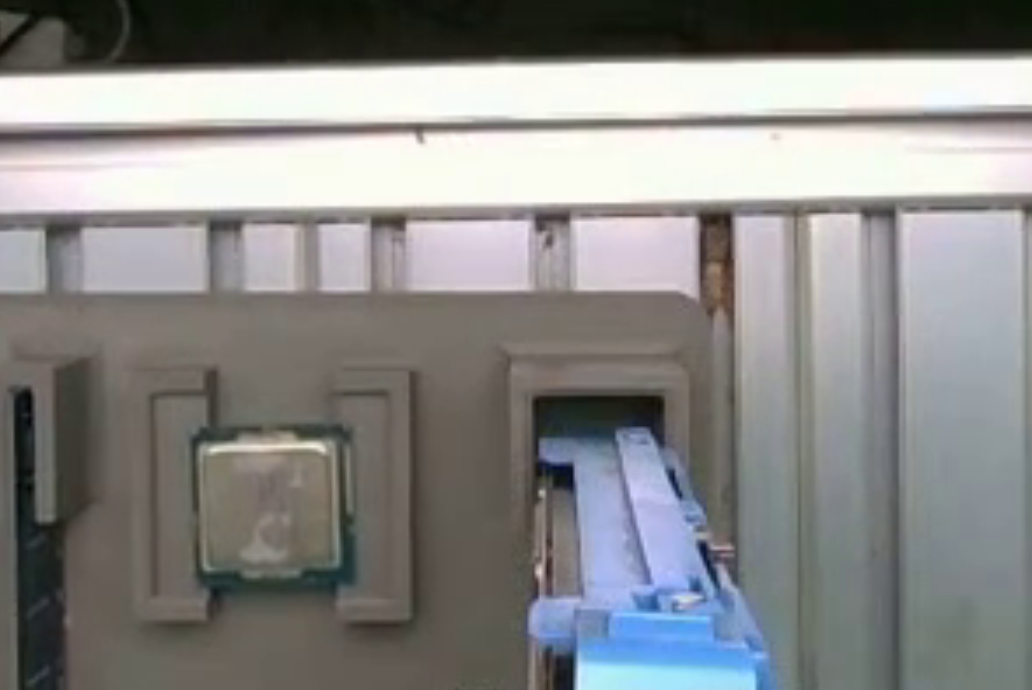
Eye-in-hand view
Estimate the distance that separates the grey parts tray at (442, 380) and the bare processor chip at (278, 513). No need to be exact.
Answer: 2 inches
Measured side to side, is the bare processor chip at (278, 513) larger than 3 inches? Write 1 for yes and 0 for no.
Answer: 0
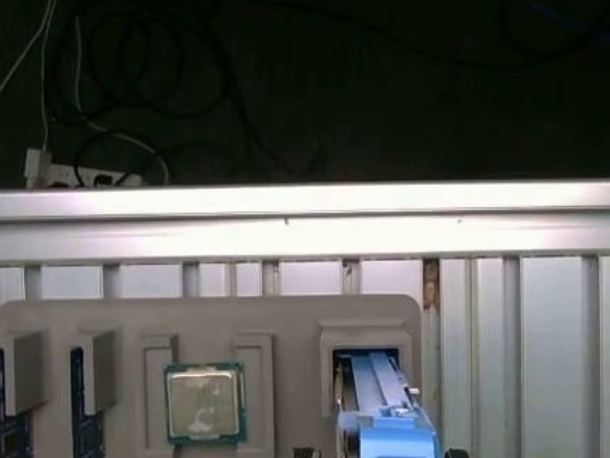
Estimate the distance that separates the slatted metal counter at (606, 378) and the square processor chip at (203, 402). No need to be exact.
Answer: 8 inches
Measured side to side, is the square processor chip at (203, 402) larger than 0.8 inches? Write 1 for yes and 0 for no.
Answer: 1
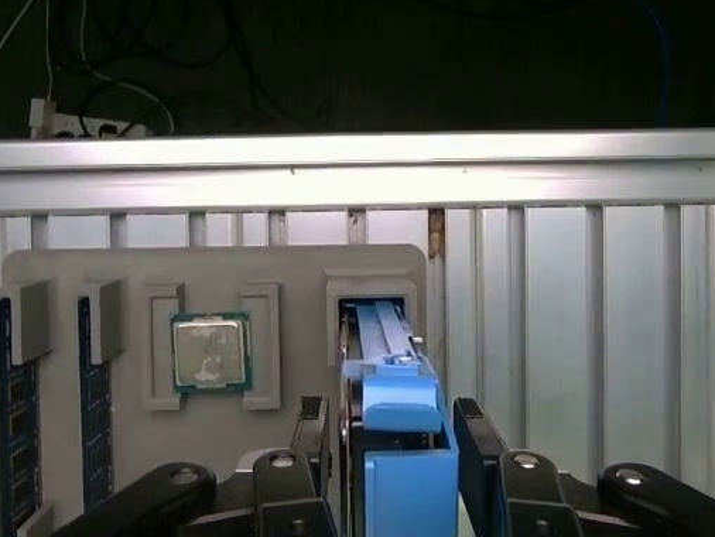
Estimate the distance that separates the grey tray at (291, 269) and the processor chip at (208, 351). No need to be exact.
Answer: 2 inches
Measured side to side, is the processor chip at (208, 351) larger than 0.6 inches? Write 1 for yes and 0 for no.
Answer: 1
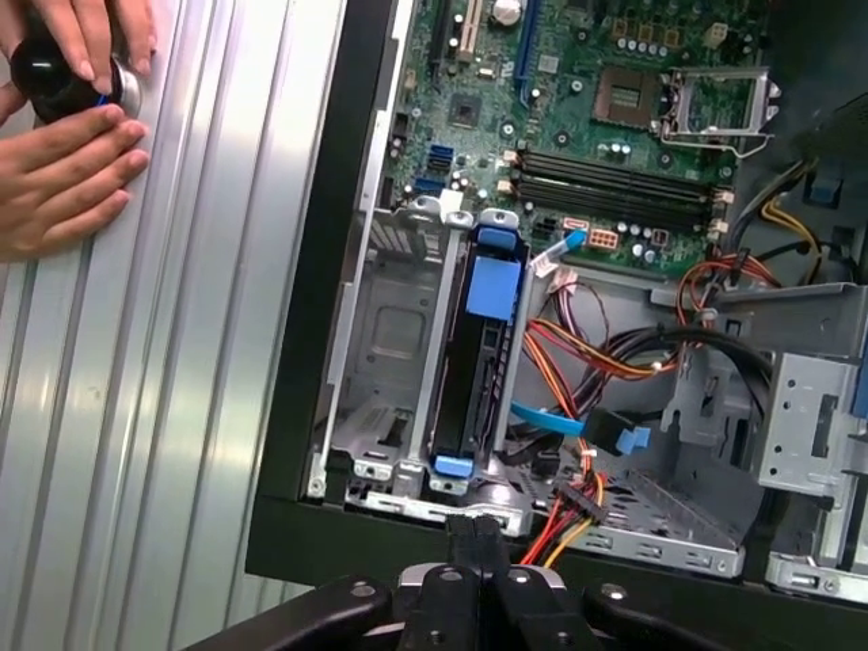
Estimate the distance that separates the blue plastic cap at (497, 282) and the disk at (476, 393). No need to be exact.
Answer: 2 inches
Measured side to side, is the blue plastic cap at (497, 282) larger than 2 inches? Write 1 for yes and 0 for no.
Answer: 0
